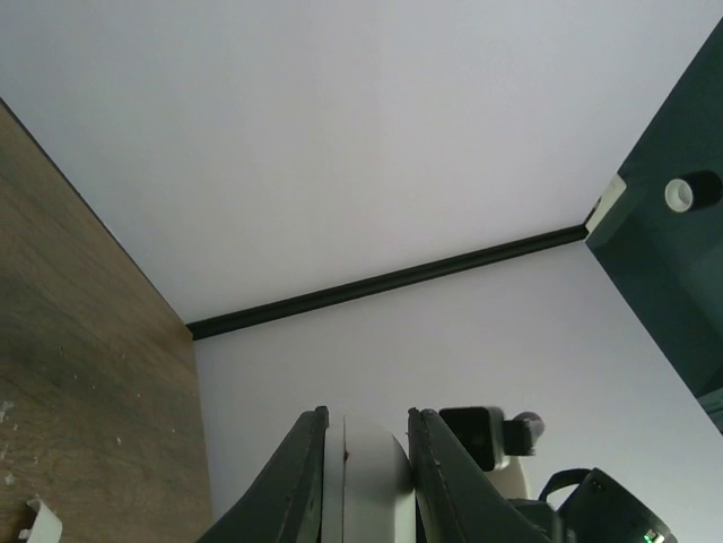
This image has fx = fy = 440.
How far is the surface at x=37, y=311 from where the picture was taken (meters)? approximately 0.39 m
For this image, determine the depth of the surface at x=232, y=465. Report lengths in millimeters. approximately 794 mm
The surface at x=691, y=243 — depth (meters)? approximately 2.36 m
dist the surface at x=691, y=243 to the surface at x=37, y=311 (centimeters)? approximately 285 cm
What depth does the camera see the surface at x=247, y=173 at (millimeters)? approximately 633 mm
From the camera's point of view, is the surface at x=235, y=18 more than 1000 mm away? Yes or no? no
